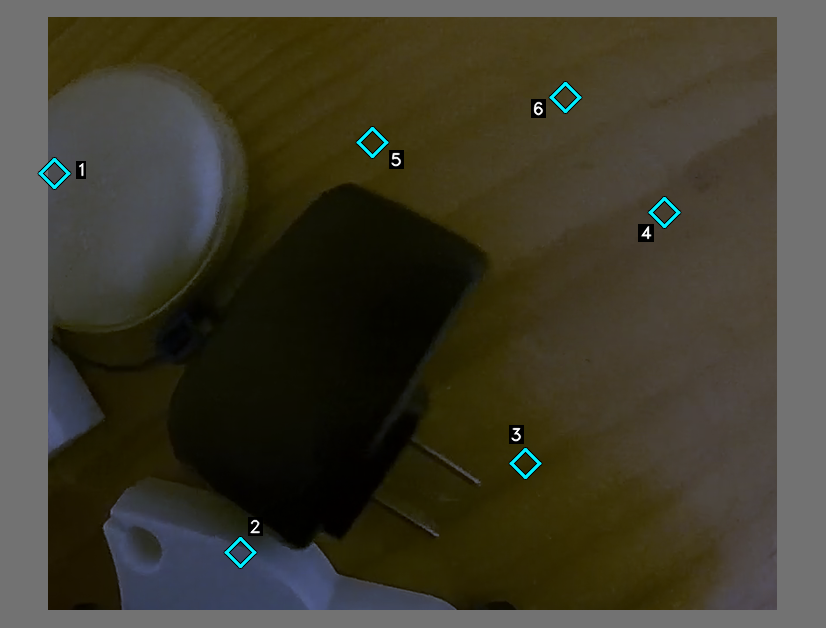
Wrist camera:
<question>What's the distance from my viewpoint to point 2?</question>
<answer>About 92 mm.</answer>
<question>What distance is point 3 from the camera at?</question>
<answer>About 111 mm.</answer>
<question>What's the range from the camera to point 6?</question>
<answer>About 107 mm.</answer>
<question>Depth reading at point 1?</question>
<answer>About 100 mm.</answer>
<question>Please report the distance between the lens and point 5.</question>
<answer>About 106 mm.</answer>
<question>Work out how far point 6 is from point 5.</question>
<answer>About 42 mm.</answer>
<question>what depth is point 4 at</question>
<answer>About 109 mm.</answer>
